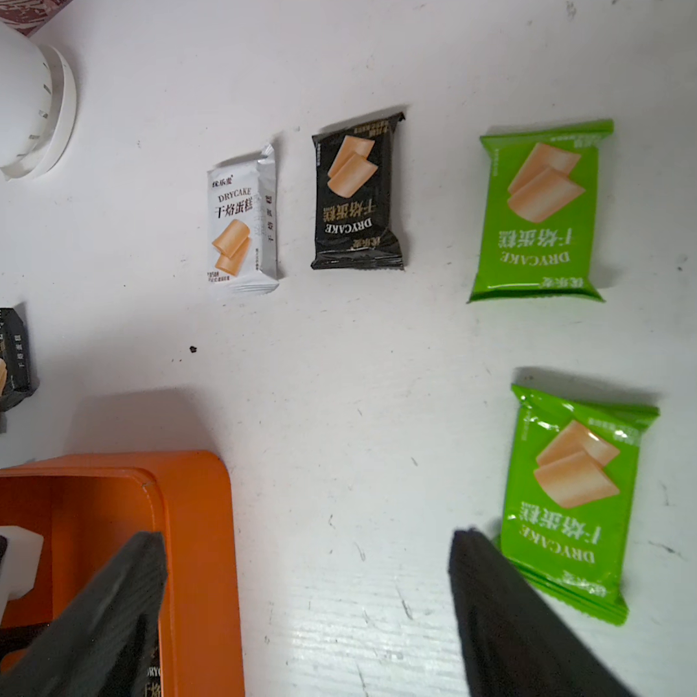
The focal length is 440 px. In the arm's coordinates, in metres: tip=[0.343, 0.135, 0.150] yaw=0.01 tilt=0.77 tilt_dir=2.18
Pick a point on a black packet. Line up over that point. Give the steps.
Black packet: at (355, 241)
Going straight down, the gripper lands at: (440, 455)
Offset right in the image ≈ -0.037 m
Offset up in the image ≈ 0.101 m
Image right, in the arm's axes = (cos(yaw), sin(yaw)) = (cos(0.01), sin(0.01)) = (1.000, 0.010)
Image up, in the arm's axes = (-sin(yaw), cos(yaw)) = (-0.010, 1.000)
Move = offset right × image right + offset up × image up = -0.037 × (1.000, 0.010) + 0.101 × (-0.010, 1.000) = (-0.038, 0.101) m
Target = tip + move = (0.343, 0.135) + (-0.038, 0.101) = (0.305, 0.236) m
Distance to move = √((-0.038)² + 0.101²) = 0.108 m
Lined up before the move (within 0.02 m)? 0.108 ≥ 0.02, so no
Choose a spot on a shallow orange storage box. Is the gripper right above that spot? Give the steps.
Shallow orange storage box: at (83, 498)
Going straight down, the gripper lands at: (440, 455)
Offset right in the image ≈ -0.270 m
Offset up in the image ≈ -0.053 m
Image right, in the arm's axes = (cos(yaw), sin(yaw)) = (cos(0.01), sin(0.01)) = (1.000, 0.010)
Image up, in the arm's axes = (-sin(yaw), cos(yaw)) = (-0.010, 1.000)
Move = offset right × image right + offset up × image up = -0.270 × (1.000, 0.010) + (-0.053) × (-0.010, 1.000) = (-0.269, -0.056) m
Target = tip + move = (0.343, 0.135) + (-0.269, -0.056) = (0.074, 0.079) m
Distance to move = √((-0.269)² + (-0.056)²) = 0.275 m
Lined up (within 0.02 m)? 0.275 ≥ 0.02, so no
